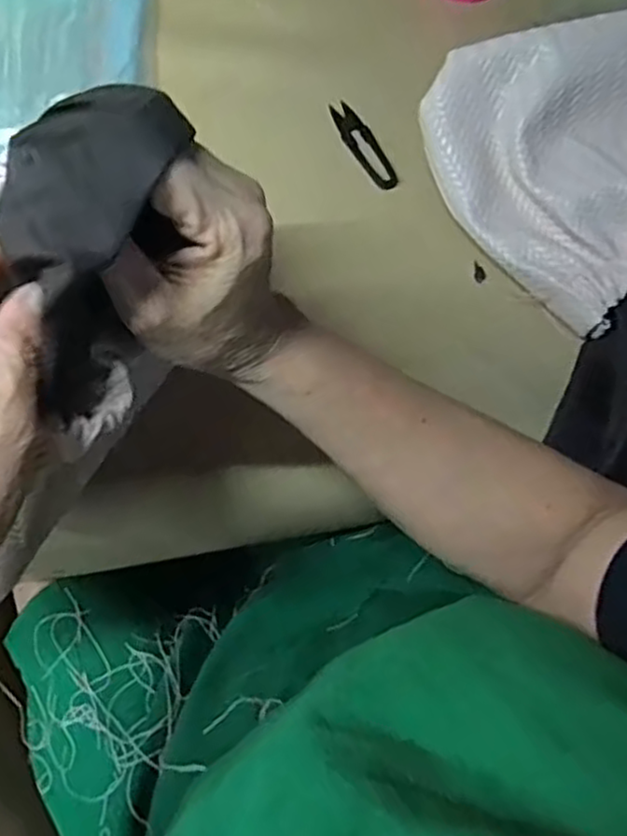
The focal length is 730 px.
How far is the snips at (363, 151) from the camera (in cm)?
60.4
